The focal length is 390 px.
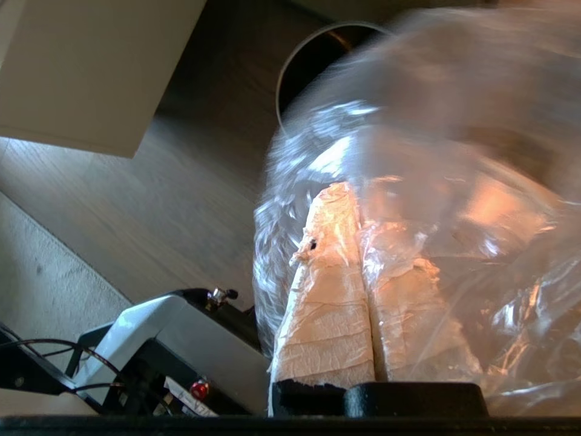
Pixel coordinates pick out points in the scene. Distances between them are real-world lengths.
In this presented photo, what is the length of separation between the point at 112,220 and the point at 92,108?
1.384ft

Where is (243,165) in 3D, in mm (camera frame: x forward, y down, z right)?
(952, -125, -112)

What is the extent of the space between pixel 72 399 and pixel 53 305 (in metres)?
0.740

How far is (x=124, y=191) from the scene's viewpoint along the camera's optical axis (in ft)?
3.559

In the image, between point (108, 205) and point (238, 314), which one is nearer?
point (238, 314)

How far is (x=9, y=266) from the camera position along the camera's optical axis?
1.209 metres

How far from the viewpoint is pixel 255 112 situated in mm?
945

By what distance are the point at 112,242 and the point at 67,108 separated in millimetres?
455

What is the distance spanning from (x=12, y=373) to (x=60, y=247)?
66.0cm

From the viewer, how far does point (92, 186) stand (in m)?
1.133

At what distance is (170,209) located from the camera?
102.9cm

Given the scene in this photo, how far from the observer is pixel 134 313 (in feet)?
2.372

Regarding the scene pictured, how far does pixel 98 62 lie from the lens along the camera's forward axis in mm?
707

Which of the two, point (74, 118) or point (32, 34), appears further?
point (74, 118)

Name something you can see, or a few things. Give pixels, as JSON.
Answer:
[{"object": "film", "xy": [508, 181]}]

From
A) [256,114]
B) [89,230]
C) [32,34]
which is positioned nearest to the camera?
[32,34]

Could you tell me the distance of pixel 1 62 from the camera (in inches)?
23.69

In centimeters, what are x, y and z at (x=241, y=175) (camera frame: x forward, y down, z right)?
(95.4, -10.2, -11.8)
